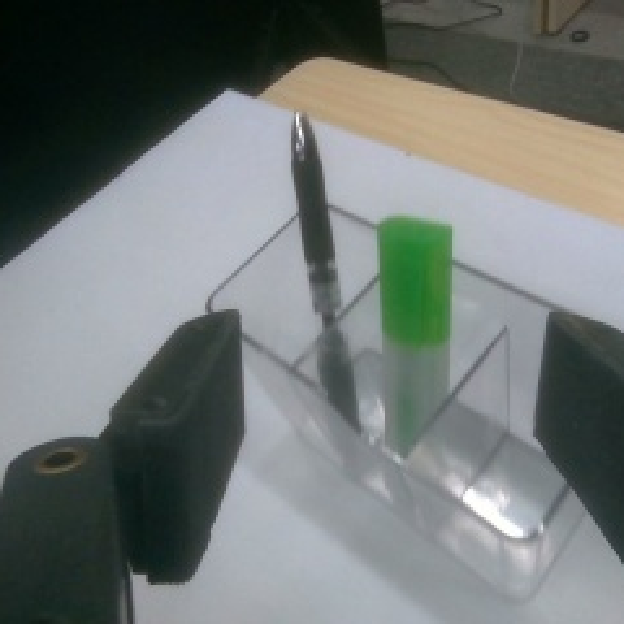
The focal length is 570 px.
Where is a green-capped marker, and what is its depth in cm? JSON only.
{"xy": [414, 240], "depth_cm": 18.1}
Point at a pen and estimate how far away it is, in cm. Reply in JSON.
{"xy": [334, 357], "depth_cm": 19.1}
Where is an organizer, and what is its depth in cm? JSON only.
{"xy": [477, 487], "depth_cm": 23.8}
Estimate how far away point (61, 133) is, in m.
0.699
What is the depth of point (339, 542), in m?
0.241
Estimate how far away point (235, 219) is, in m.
0.382
